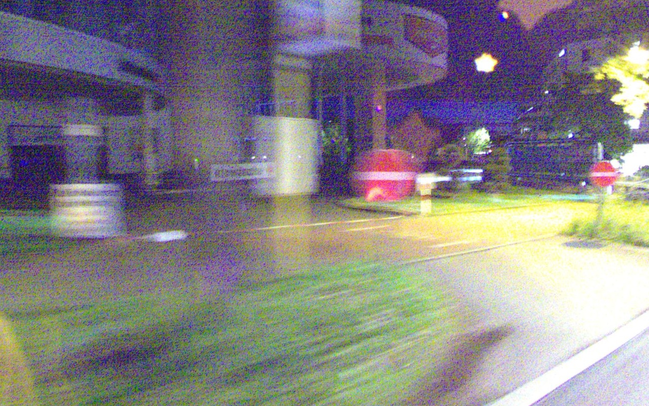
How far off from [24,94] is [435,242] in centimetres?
3015

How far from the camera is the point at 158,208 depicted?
14761 millimetres

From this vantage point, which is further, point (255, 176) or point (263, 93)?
point (263, 93)

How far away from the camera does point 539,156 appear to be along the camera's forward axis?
104 ft

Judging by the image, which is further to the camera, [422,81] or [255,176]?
[422,81]

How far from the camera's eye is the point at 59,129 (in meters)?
7.95

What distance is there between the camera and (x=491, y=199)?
801 inches

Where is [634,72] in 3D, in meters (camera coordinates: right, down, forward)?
(10.30, -4.22, 17.37)

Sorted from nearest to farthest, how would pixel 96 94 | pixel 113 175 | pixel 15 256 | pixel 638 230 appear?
pixel 15 256 → pixel 638 230 → pixel 96 94 → pixel 113 175

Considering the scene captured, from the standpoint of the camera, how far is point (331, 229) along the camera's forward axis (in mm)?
10540

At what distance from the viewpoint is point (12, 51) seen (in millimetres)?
14878

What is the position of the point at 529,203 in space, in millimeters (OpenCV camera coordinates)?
(7491, -11, 19126)

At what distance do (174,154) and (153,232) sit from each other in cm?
3631

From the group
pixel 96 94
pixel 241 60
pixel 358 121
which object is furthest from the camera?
pixel 358 121

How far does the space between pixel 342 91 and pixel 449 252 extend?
6341 cm

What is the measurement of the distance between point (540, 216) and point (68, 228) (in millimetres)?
12682

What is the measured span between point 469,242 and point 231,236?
171 inches

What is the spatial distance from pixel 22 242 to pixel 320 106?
2699 inches

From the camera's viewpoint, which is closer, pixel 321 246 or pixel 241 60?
pixel 241 60

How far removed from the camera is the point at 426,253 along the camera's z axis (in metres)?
8.20

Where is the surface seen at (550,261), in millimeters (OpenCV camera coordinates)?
(3534, 878, 8260)

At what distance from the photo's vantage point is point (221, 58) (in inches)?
129

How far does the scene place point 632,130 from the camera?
67727 mm
